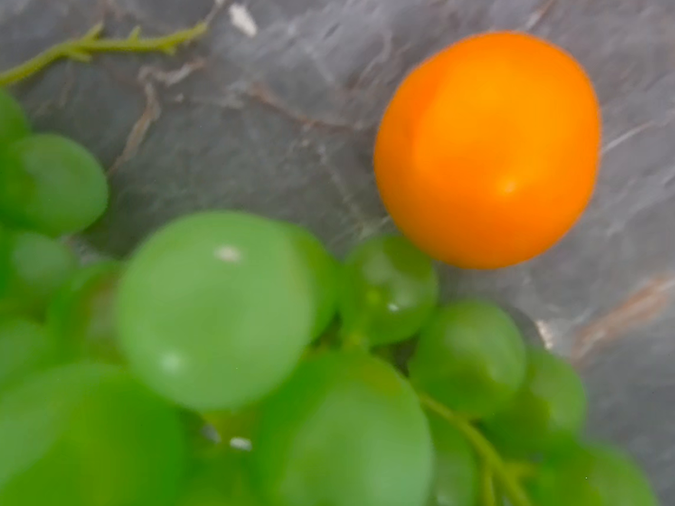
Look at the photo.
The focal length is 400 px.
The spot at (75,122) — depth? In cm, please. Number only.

9

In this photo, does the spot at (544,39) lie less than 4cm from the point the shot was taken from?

nope

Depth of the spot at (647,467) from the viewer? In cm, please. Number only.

8

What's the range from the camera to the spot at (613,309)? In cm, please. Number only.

8

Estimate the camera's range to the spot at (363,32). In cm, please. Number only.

8

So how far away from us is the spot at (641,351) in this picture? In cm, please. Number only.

8

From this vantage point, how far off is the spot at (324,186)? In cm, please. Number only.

8

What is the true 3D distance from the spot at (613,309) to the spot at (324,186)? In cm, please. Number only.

6

